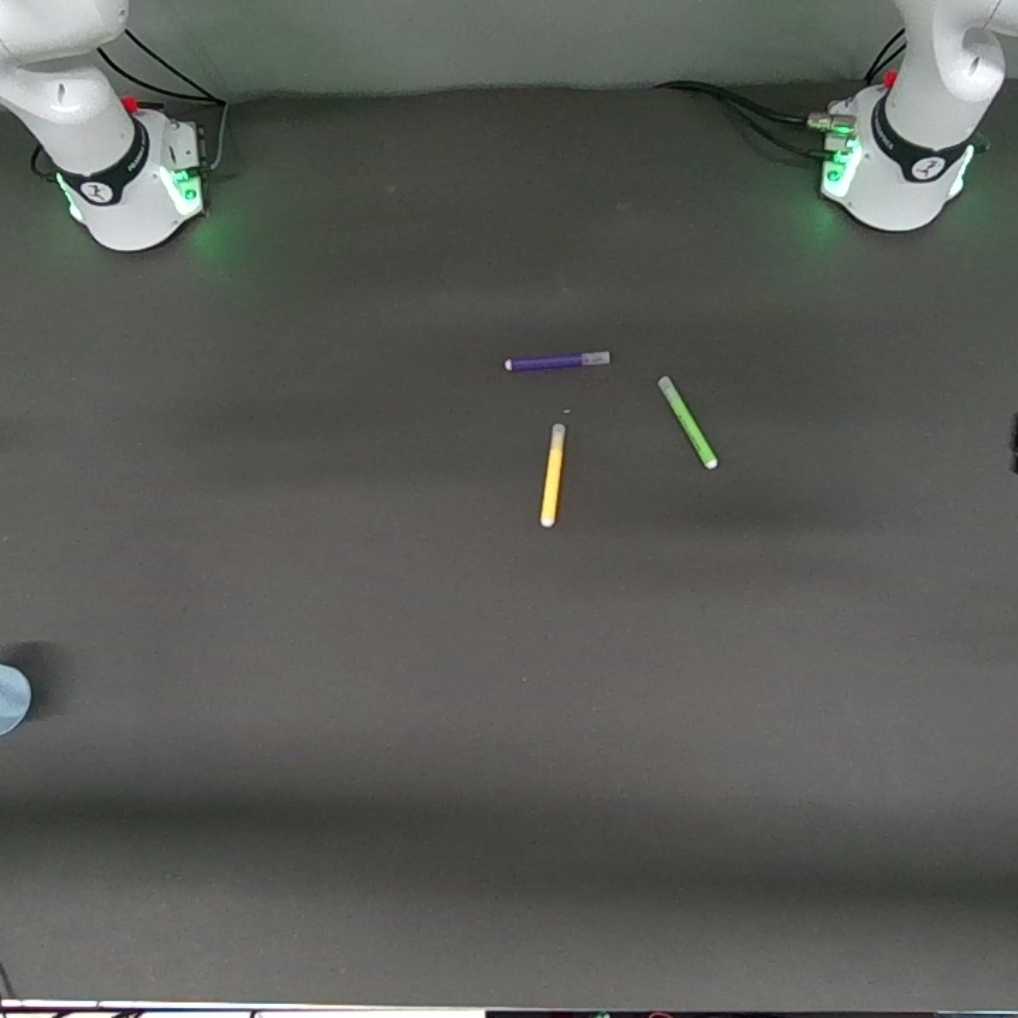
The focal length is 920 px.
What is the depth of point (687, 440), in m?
1.132
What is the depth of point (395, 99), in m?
1.337
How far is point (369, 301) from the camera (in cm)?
122.2
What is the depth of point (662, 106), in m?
1.310
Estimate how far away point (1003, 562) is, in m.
1.059
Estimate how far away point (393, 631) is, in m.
1.069
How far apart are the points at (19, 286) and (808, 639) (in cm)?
111.7
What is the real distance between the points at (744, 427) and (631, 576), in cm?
23.8
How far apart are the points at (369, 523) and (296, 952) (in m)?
0.472
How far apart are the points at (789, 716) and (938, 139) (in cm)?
69.9
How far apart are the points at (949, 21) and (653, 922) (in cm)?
98.0
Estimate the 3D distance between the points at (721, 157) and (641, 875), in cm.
93.9
